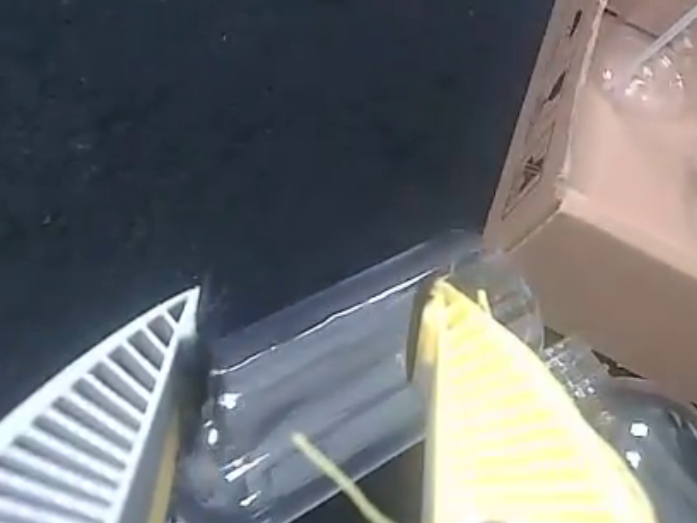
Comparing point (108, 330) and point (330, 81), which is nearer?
point (108, 330)

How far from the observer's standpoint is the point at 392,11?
10.80 inches

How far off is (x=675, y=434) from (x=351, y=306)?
9.1cm

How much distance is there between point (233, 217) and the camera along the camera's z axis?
218mm

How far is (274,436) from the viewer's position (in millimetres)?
159

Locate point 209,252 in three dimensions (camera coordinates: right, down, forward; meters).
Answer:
(-0.038, -0.002, 0.211)

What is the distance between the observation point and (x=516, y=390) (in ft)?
0.365

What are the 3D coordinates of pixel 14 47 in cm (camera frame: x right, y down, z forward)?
(-9.9, -6.3, 22.0)

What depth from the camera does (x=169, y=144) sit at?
0.222 m

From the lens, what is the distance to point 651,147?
28.4cm

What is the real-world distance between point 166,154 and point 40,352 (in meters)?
0.067

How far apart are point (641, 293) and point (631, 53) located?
0.132 metres

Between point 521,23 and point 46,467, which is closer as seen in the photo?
point 46,467

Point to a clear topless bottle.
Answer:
[311, 390]

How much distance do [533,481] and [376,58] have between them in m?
0.193

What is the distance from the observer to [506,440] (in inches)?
3.98

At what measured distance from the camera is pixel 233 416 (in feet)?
0.507

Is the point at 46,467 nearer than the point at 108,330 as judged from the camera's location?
Yes
